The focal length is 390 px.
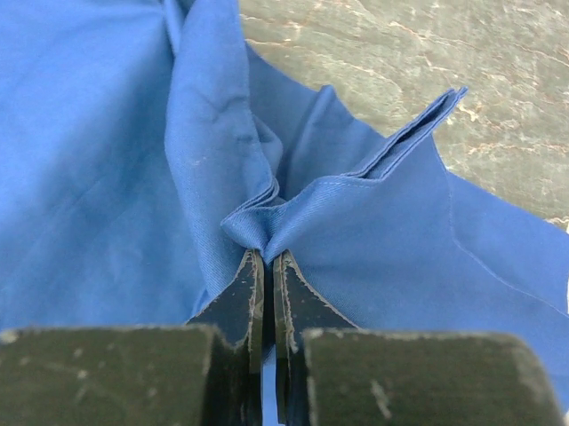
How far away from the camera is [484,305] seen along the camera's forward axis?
10.41 inches

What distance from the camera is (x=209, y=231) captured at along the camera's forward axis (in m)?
0.15

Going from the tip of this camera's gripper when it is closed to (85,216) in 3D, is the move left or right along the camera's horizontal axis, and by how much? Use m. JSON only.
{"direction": "left", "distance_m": 0.107}

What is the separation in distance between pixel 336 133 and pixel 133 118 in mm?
148

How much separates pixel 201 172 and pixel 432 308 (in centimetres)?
17.2

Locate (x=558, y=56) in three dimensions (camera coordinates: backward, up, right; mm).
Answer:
(-386, 156, 272)

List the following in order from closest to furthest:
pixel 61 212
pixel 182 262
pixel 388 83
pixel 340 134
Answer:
1. pixel 61 212
2. pixel 182 262
3. pixel 340 134
4. pixel 388 83

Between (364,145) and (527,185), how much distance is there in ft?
0.55

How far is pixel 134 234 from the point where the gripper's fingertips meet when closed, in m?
0.12

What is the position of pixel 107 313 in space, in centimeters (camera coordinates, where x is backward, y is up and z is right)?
(-21.5, -5.8, -10.1)

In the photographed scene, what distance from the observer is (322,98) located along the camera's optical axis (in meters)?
0.30

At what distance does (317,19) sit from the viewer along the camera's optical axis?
324 millimetres

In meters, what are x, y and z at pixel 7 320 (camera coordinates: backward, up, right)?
(-0.191, -0.055, -0.142)

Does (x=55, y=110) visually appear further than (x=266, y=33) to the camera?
No

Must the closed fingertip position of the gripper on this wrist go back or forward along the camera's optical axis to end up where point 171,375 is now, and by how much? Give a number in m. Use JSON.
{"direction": "back", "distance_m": 0.119}

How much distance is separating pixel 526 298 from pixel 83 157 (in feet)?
1.01

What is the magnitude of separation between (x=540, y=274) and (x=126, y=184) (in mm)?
334

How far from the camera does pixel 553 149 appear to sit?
14.38 inches

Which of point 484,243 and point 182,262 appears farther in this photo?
point 484,243

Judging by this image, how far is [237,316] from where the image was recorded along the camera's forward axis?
0.267 feet

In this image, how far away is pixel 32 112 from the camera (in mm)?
206

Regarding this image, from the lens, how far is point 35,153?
0.20 m

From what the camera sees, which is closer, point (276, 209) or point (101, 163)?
point (276, 209)

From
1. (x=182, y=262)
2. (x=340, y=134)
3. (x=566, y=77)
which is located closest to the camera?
(x=182, y=262)

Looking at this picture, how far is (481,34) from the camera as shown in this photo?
366 millimetres

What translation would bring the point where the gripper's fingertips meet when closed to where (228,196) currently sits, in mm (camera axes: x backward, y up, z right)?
(-7, 24, -18)

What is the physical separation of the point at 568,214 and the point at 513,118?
10.2 centimetres
